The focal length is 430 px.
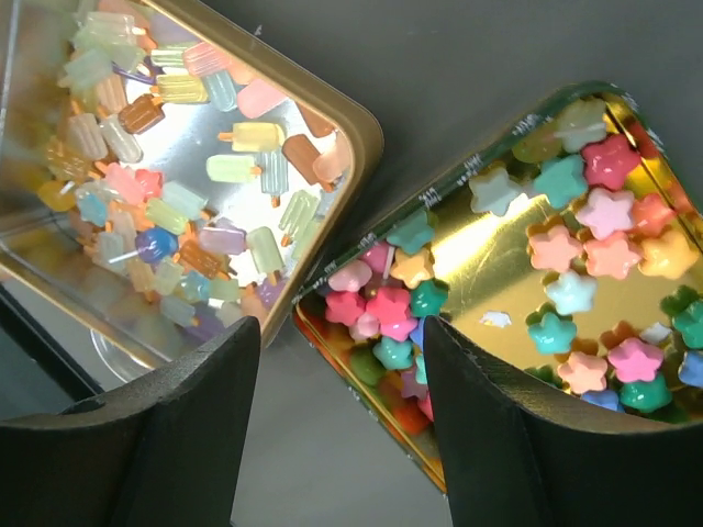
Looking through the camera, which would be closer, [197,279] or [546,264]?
[546,264]

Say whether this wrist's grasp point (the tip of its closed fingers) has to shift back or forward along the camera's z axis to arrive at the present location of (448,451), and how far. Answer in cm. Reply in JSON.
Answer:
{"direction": "back", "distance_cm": 3.6}

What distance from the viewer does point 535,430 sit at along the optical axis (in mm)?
62

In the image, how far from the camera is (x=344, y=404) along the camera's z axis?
299 mm

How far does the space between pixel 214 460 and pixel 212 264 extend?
0.189 m

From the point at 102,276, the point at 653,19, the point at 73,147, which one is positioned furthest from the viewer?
the point at 102,276

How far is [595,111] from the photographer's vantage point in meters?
0.176

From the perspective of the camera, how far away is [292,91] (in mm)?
172

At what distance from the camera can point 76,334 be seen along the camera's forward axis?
34.6 centimetres

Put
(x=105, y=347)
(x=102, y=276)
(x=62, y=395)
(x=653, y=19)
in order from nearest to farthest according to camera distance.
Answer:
(x=653, y=19)
(x=102, y=276)
(x=105, y=347)
(x=62, y=395)

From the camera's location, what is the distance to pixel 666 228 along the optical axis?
0.631 ft

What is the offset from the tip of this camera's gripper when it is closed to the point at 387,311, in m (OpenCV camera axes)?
(0.023, 0.003, 0.081)

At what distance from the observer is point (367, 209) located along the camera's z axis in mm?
237

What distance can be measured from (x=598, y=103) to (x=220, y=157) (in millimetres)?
188

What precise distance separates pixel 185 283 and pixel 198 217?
50mm

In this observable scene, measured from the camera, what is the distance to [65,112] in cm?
25.1

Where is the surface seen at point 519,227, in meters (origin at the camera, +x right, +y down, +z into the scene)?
(0.084, -0.020, 0.214)

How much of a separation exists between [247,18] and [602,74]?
0.554ft

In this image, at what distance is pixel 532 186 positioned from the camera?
20.1 centimetres

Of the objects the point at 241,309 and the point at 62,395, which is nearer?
the point at 241,309

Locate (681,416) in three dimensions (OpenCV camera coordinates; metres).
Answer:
(0.171, 0.078, 0.221)

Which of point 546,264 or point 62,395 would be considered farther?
point 62,395

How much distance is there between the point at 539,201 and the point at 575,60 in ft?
0.204

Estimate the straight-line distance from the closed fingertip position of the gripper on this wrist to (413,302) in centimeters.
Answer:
9.3

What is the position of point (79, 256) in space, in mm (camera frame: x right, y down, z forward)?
(-185, -7, 291)

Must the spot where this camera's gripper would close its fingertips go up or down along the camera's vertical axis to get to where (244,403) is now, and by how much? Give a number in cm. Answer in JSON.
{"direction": "down", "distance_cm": 2.0}

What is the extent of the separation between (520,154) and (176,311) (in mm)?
233
